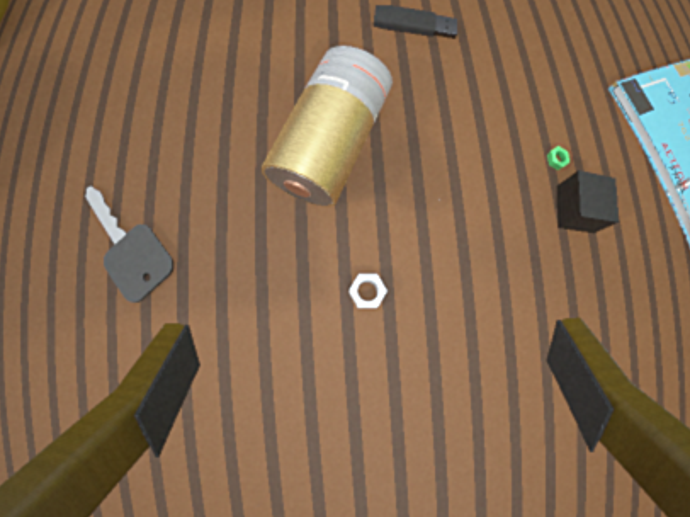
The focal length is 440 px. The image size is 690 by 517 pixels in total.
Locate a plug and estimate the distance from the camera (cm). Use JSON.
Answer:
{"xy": [413, 21], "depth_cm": 19.8}

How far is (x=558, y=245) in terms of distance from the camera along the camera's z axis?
0.614 ft

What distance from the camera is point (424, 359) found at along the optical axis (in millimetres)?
176

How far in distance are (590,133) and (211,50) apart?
0.20 meters

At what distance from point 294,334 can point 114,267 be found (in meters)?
0.09

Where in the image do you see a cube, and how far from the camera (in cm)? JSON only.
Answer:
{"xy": [587, 203], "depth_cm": 16.9}

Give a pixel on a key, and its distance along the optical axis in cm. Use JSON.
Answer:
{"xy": [131, 254], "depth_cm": 17.5}

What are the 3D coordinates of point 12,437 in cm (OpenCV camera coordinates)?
(-16.4, 9.0, 15.9)

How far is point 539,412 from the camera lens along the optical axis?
17.3 centimetres

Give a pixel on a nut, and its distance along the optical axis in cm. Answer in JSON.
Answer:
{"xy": [378, 286], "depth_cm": 17.4}

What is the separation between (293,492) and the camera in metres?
0.16

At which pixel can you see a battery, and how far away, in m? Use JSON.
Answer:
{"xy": [328, 126], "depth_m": 0.158}

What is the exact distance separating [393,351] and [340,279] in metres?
0.04

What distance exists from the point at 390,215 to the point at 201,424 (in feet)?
0.40

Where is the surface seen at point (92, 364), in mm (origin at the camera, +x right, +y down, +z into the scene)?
(-113, 48, 169)

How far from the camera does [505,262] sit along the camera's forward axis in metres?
0.18

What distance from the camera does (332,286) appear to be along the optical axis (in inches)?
7.08

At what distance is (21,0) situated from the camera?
20.4 cm

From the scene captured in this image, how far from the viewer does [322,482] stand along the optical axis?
165mm
